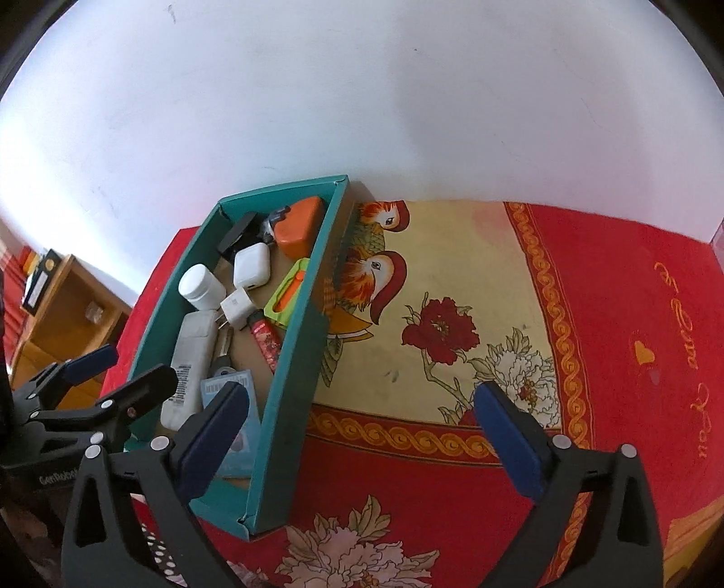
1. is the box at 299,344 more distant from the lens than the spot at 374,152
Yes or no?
No
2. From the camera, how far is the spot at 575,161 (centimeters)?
19.6 cm
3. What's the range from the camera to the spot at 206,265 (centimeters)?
30.6 cm
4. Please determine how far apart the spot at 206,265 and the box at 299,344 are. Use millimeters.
208 mm
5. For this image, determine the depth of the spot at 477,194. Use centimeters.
27.3 cm
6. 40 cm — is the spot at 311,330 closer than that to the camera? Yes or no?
Yes
